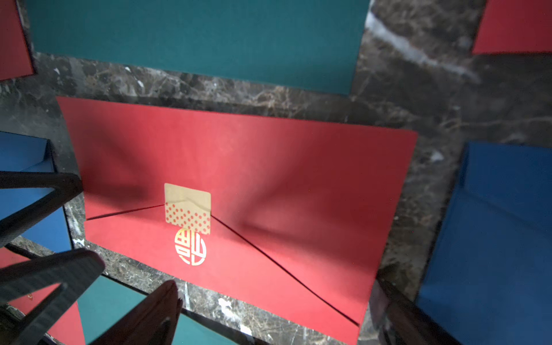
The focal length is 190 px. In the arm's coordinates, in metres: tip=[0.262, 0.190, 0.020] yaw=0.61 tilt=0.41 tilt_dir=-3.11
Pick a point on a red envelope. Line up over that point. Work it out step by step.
Red envelope: pixel (303, 182)
Where the gripper would land: (283, 267)
Offset right in the image: about 0.010 m
Offset up in the image: about 0.047 m
Image right, in the arm's axes = (cos(yaw), sin(yaw)) = (cos(0.61), sin(0.61)) = (0.820, 0.573)
Image up, in the arm's axes = (-sin(yaw), cos(yaw)) = (-0.573, 0.820)
Move = offset right * image right + offset up * image up = 0.010 * (0.820, 0.573) + 0.047 * (-0.573, 0.820) = (-0.019, 0.044) m
Goal = tip + move = (0.262, 0.190) + (-0.019, 0.044) = (0.243, 0.234) m
Length of the move = sqrt((-0.019)^2 + 0.044^2) = 0.048 m
Lined up already (within 0.02 m)? 0.048 >= 0.02, so no
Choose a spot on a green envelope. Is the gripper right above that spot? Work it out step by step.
Green envelope: pixel (280, 42)
Where the gripper would land: (283, 267)
Offset right in the image: about -0.003 m
Offset up in the image: about 0.106 m
Image right, in the arm's axes = (cos(yaw), sin(yaw)) = (cos(0.61), sin(0.61)) = (0.820, 0.573)
Image up, in the arm's axes = (-sin(yaw), cos(yaw)) = (-0.573, 0.820)
Move = offset right * image right + offset up * image up = -0.003 * (0.820, 0.573) + 0.106 * (-0.573, 0.820) = (-0.063, 0.085) m
Goal = tip + move = (0.262, 0.190) + (-0.063, 0.085) = (0.199, 0.275) m
Length of the move = sqrt((-0.063)^2 + 0.085^2) = 0.106 m
Lined up (within 0.02 m)? 0.106 >= 0.02, so no
